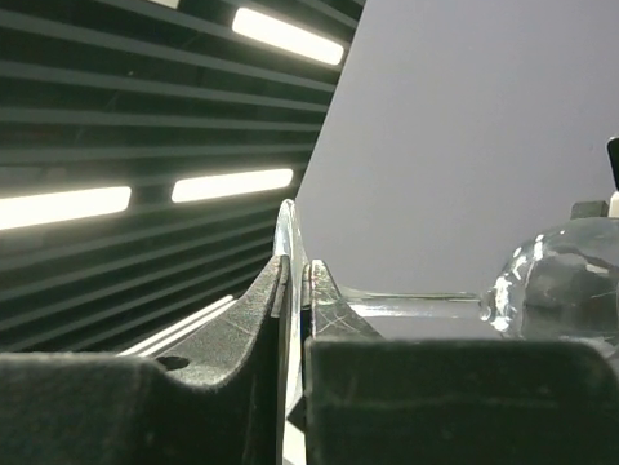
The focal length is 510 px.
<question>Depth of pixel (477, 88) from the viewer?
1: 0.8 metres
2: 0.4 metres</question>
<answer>1</answer>
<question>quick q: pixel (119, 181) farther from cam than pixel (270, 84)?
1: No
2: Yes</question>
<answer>1</answer>
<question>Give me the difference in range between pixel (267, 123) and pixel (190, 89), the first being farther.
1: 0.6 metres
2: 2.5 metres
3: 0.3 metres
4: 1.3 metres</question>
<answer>1</answer>
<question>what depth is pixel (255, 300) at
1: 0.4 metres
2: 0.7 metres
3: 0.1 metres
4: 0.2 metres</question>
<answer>3</answer>
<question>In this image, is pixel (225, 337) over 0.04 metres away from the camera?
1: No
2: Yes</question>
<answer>2</answer>
